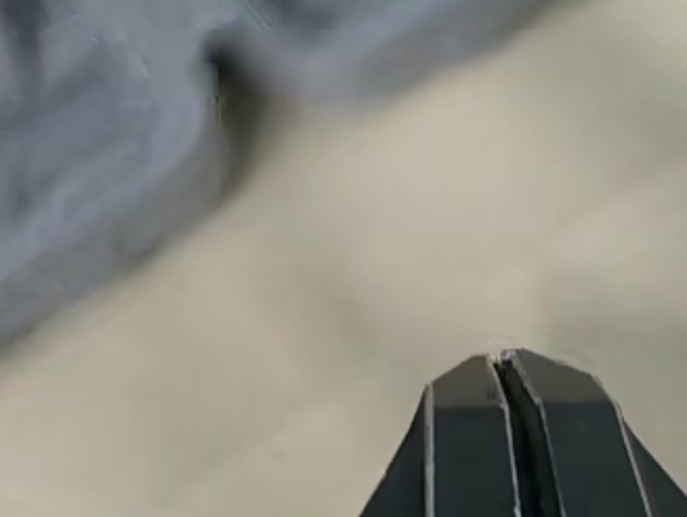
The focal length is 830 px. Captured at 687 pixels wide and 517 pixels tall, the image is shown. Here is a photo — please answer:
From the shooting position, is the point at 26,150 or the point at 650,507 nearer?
the point at 650,507

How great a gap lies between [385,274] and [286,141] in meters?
0.031

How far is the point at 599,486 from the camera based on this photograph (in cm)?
6.3

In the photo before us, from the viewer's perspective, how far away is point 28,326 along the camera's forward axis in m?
0.139

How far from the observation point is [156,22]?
0.157m

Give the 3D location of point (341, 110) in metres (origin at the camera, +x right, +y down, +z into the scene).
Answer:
(0.000, -0.025, 0.145)

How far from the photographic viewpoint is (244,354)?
5.13 inches

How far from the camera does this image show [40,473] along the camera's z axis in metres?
0.129

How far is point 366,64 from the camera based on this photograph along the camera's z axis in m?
0.139

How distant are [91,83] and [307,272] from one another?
0.179ft

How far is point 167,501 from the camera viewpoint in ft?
0.402

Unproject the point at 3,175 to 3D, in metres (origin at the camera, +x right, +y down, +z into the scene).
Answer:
(-0.059, -0.014, 0.150)

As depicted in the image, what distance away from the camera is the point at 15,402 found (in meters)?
0.135

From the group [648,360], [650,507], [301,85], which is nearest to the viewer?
[650,507]

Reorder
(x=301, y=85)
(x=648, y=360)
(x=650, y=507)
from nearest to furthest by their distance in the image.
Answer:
1. (x=650, y=507)
2. (x=648, y=360)
3. (x=301, y=85)

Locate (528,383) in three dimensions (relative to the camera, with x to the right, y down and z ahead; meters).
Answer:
(0.018, 0.012, 0.077)

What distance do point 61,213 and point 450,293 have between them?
64 millimetres

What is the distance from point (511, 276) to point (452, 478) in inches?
2.61

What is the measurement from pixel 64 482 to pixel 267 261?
0.046 metres

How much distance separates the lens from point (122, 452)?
5.02 inches

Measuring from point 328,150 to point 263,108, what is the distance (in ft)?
0.051

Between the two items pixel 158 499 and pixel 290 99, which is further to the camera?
pixel 290 99
